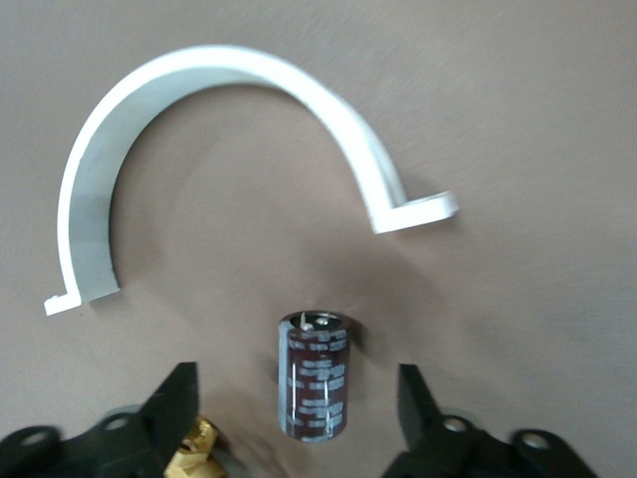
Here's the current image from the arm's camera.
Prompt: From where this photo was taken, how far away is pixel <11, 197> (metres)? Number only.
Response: 0.22

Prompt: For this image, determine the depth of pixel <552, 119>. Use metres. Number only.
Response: 0.14

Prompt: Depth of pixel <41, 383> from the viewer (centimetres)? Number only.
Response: 24

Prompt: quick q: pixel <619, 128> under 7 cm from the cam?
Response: no

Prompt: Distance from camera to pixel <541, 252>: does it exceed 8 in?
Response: no

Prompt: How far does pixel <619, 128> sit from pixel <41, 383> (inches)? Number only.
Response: 13

